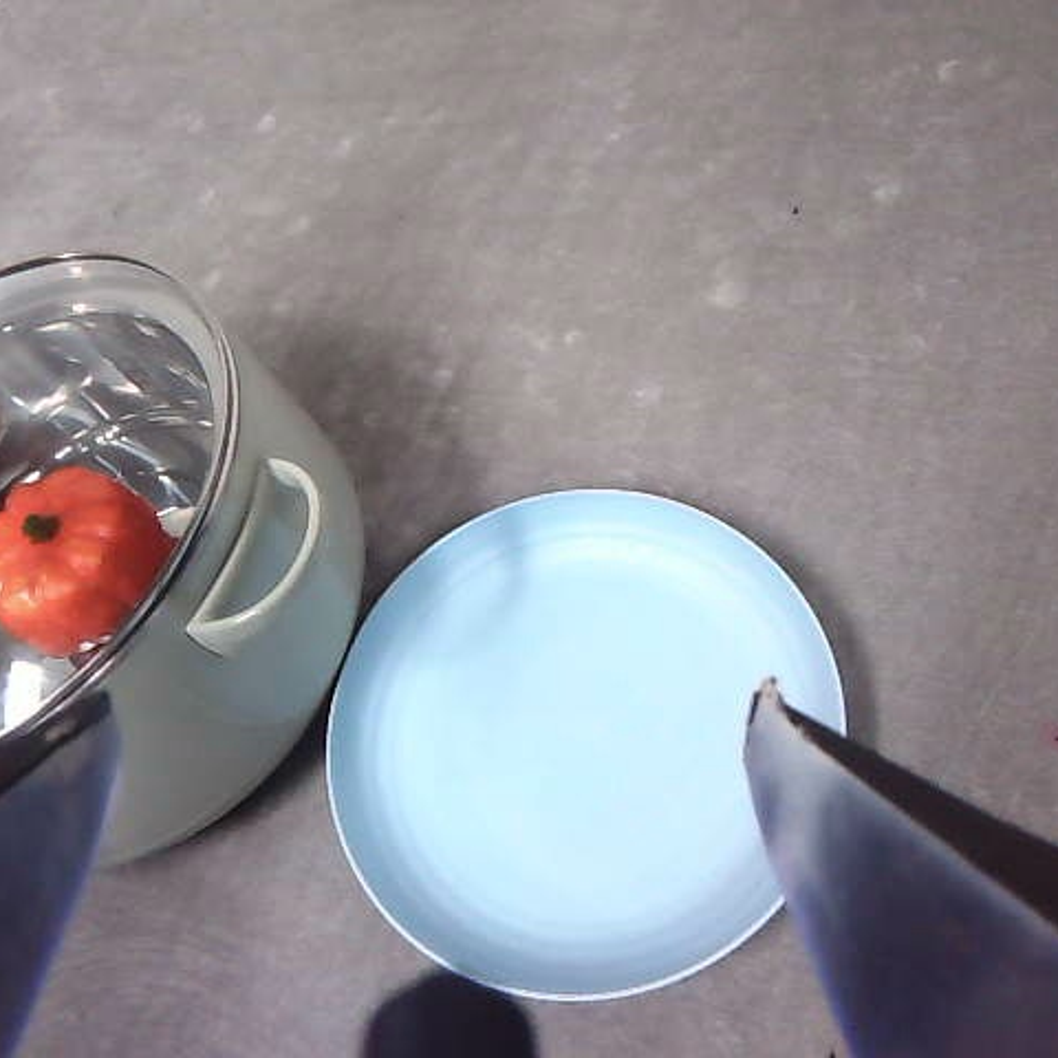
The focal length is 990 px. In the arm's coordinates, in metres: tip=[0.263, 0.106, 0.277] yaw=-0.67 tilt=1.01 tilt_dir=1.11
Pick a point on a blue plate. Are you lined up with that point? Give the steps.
Blue plate: pixel (585, 737)
Where the gripper would land if lowered straight down: (667, 1026)
Gap right in the picture: about -0.019 m
Gap up in the picture: about 0.103 m
Picture right, in the arm's axes = (cos(yaw), sin(yaw)) = (cos(-0.67), sin(-0.67)) = (0.784, -0.621)
Picture up, in the arm's axes = (-sin(yaw), cos(yaw)) = (0.621, 0.784)
Move = gap right * picture right + gap up * picture up = -0.019 * (0.784, -0.621) + 0.103 * (0.621, 0.784) = (0.049, 0.093) m
New position = tip + move = (0.263, 0.106) + (0.049, 0.093) = (0.312, 0.199) m
Length of the move = sqrt(0.049^2 + 0.093^2) = 0.105 m
Lined up (within 0.02 m)? 0.105 >= 0.02, so no
